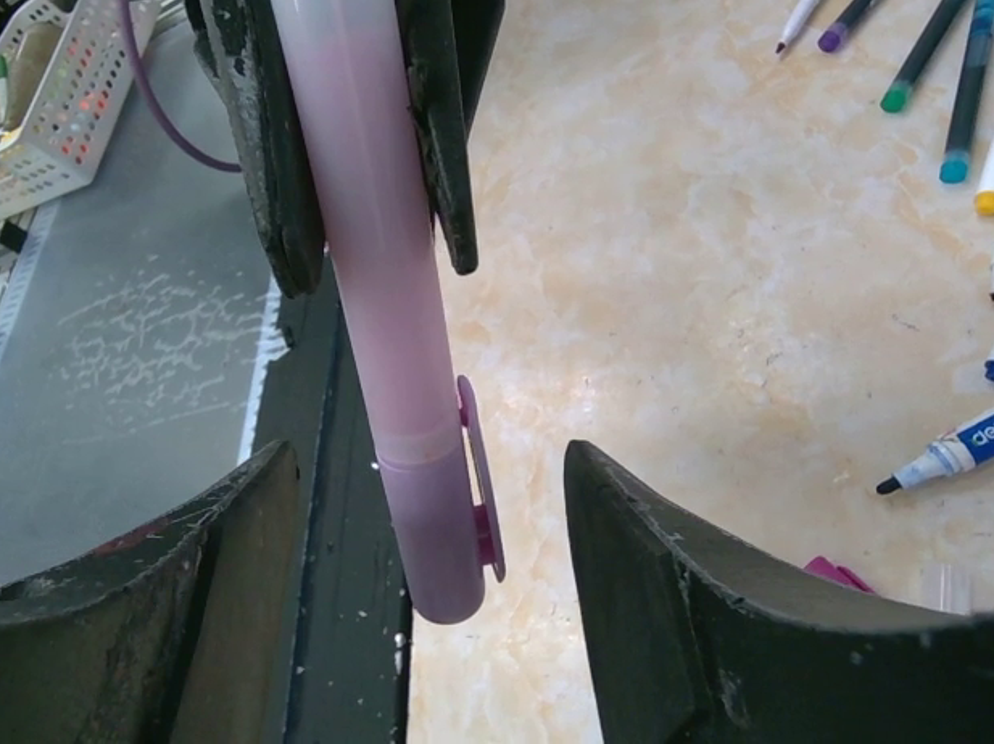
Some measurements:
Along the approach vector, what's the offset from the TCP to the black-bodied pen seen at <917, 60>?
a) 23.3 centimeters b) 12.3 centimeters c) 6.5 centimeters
a) 23.3 centimeters
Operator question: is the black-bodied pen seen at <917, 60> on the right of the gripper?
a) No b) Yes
b) Yes
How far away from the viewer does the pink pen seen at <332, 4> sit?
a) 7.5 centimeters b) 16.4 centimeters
a) 7.5 centimeters
